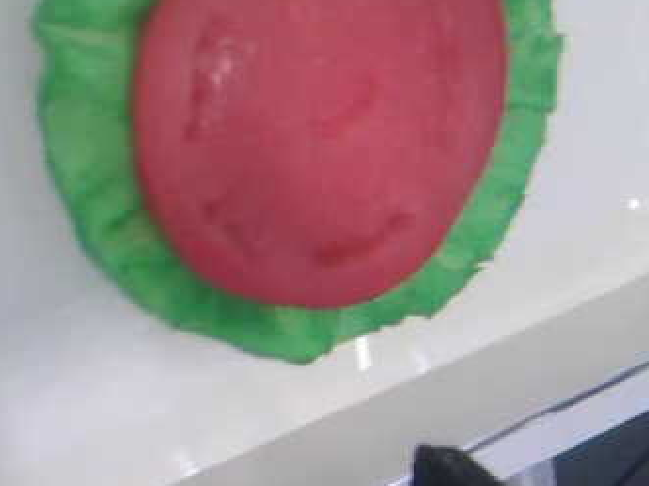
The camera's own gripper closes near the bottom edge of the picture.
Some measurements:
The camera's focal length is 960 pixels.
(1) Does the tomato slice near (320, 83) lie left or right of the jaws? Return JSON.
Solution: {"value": "right"}
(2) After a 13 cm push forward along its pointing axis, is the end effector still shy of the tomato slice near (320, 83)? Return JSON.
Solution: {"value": false}
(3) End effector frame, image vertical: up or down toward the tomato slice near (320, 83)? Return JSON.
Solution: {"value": "up"}
